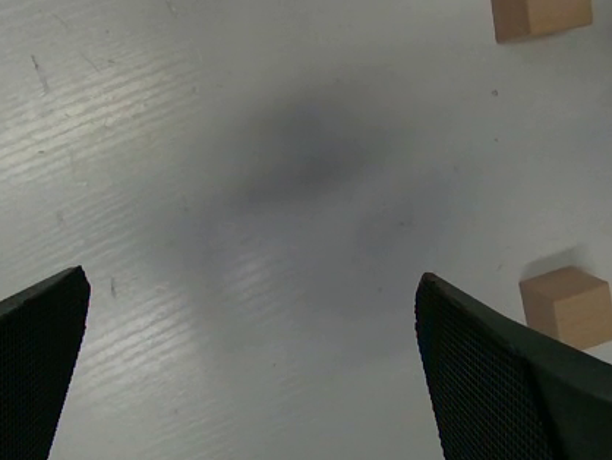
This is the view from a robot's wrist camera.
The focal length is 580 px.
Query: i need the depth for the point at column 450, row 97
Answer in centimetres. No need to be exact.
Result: 28
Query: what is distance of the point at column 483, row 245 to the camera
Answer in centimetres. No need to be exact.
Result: 30
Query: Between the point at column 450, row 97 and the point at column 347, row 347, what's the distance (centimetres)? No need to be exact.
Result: 13
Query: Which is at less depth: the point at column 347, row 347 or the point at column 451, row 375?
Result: point at column 451, row 375
